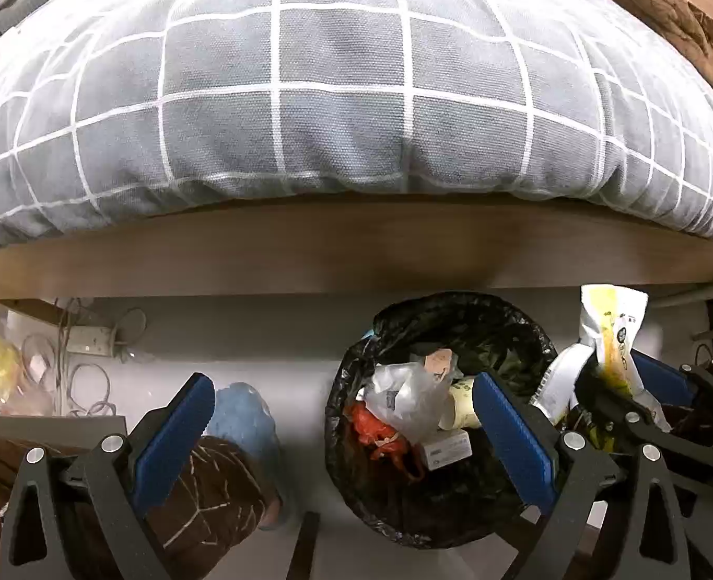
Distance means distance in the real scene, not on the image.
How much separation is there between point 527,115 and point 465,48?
0.035 metres

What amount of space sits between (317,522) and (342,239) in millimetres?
508

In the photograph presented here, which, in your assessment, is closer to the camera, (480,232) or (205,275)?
(480,232)

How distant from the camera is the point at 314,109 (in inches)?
3.98

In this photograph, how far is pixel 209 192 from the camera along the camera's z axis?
125mm

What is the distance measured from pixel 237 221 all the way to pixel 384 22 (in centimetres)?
13.9

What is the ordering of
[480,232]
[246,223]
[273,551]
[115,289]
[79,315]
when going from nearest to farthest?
[246,223], [480,232], [115,289], [273,551], [79,315]

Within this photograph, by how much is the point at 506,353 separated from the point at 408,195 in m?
0.292

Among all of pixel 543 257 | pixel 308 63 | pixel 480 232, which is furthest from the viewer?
pixel 543 257

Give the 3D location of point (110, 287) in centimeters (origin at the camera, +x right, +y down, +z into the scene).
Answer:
(-27.5, -0.2, 28.4)

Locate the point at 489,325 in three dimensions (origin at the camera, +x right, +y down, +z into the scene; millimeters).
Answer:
(156, 41, 353)

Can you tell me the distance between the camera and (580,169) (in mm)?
112

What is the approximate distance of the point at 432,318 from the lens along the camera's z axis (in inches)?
13.84

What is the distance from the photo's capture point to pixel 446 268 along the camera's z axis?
0.898 ft

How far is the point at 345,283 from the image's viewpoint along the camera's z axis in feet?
0.978

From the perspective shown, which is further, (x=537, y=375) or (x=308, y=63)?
(x=537, y=375)

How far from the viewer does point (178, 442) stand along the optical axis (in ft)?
0.255

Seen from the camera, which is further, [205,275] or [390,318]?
[390,318]

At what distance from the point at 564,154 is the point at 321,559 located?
663 millimetres

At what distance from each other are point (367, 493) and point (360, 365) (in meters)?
0.144

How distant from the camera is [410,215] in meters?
0.186

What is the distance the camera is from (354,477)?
29.0 centimetres

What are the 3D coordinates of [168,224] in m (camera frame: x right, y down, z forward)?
(-0.121, -0.043, 0.179)
